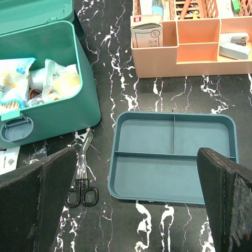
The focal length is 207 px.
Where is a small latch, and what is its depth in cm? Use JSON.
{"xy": [16, 129], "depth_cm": 29.9}
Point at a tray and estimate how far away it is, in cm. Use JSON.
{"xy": [173, 130], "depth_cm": 39.6}
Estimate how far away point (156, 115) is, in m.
0.389
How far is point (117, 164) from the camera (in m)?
0.379
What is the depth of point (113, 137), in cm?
40.0
